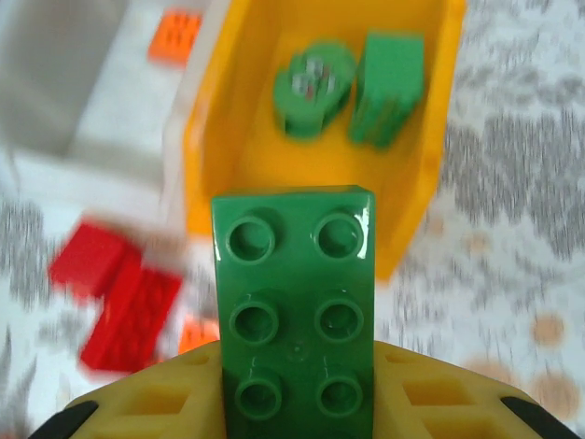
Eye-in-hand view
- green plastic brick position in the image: (295, 295)
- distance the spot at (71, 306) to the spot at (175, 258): 7 cm
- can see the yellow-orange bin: Y
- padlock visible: N
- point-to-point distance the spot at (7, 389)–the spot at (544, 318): 34 cm
